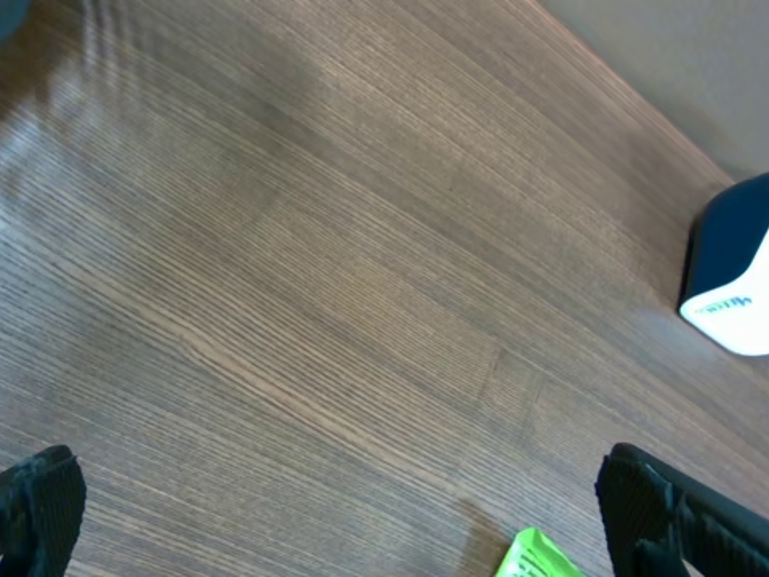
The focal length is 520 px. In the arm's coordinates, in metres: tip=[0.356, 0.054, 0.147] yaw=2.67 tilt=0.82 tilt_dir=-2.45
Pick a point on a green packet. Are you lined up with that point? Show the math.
Green packet: pixel (529, 547)
Where the gripper would land if lowered straight down: (203, 450)
Gap right in the image: about 0.168 m
Gap up in the image: about -0.049 m
Image right, in the arm's axes = (cos(yaw), sin(yaw)) = (cos(2.67), sin(2.67)) = (-0.891, 0.454)
Image up, in the arm's axes = (-sin(yaw), cos(yaw)) = (-0.454, -0.891)
Move = gap right * image right + gap up * image up = 0.168 * (-0.891, 0.454) + (-0.049) * (-0.454, -0.891) = (-0.127, 0.120) m
Goal = tip + move = (0.356, 0.054) + (-0.127, 0.120) = (0.229, 0.174) m
Distance to move = sqrt((-0.127)^2 + 0.120^2) = 0.175 m
Lined up (within 0.02 m)? 0.175 >= 0.02, so no
